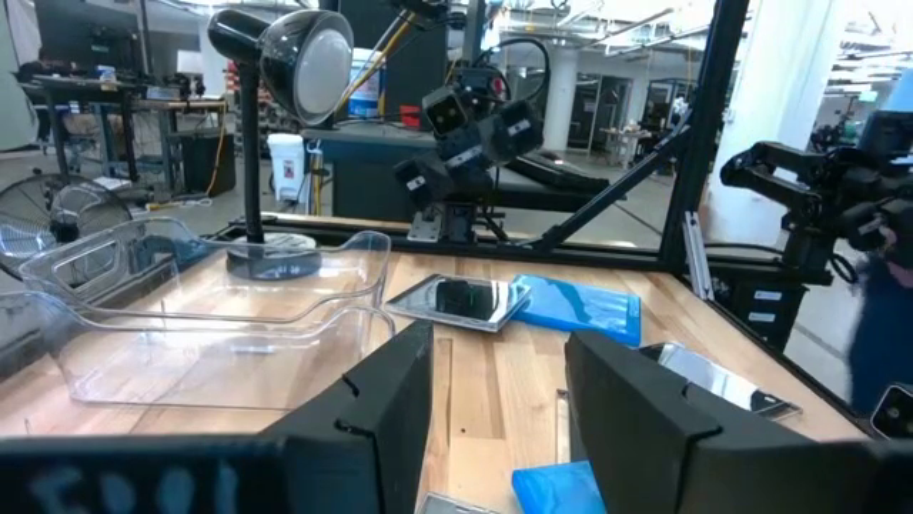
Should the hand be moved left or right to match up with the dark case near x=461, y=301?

Left.

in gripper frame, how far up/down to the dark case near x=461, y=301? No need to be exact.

Down: 15 centimeters.

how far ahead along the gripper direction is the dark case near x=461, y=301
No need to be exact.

35 centimeters.

